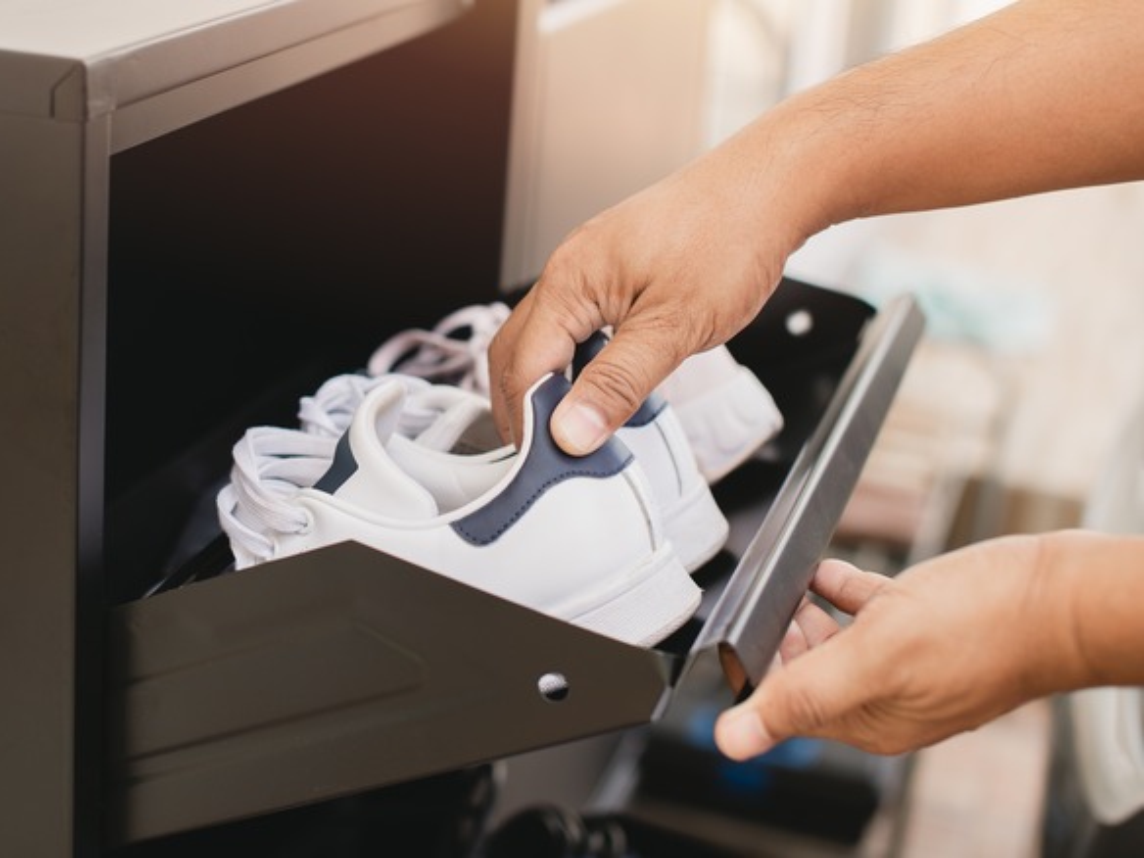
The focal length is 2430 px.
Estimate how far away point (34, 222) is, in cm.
102.1
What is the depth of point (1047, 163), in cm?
127.6
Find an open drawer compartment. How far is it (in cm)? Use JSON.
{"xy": [465, 649], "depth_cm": 106.6}
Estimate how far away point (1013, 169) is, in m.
1.276
